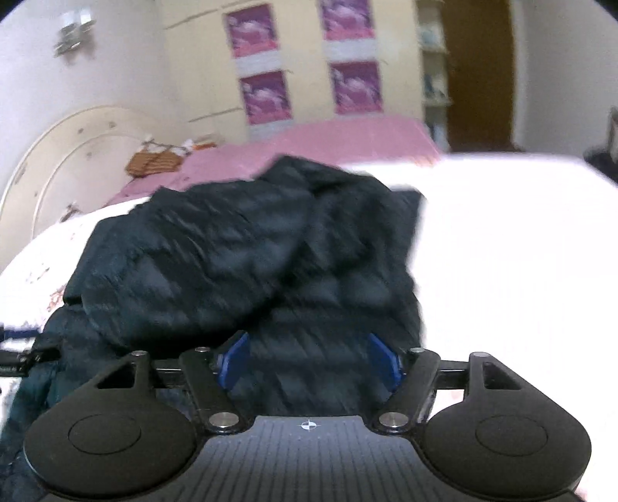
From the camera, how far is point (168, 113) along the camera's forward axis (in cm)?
189.5

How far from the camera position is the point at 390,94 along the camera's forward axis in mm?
1937

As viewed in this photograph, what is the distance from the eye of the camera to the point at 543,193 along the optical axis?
44.4cm

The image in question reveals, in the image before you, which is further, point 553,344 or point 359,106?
point 359,106

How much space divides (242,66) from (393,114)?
4.194 feet

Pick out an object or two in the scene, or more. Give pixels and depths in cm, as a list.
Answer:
- wicker basket (155, 162): 159.8 cm
- white bed cover (502, 251): 34.9 cm
- pink bed (328, 139): 151.6 cm
- brown door (479, 70): 191.4 cm

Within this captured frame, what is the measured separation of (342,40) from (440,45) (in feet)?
3.119

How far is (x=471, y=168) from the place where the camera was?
1.771ft

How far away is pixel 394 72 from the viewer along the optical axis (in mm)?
1805

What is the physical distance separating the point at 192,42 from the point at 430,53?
2.063 meters

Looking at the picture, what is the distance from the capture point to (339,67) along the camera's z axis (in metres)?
1.836

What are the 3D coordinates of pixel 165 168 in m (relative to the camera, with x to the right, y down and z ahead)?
(-0.940, -0.647, 1.615)

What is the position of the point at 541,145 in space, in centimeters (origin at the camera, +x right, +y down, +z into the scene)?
(222.2, -119.7, 194.5)

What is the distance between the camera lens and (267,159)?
1.451m

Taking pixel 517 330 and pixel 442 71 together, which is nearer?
pixel 517 330

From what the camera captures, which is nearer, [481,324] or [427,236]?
[481,324]

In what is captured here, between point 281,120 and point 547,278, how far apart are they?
2323 millimetres

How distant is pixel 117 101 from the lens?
136.0cm
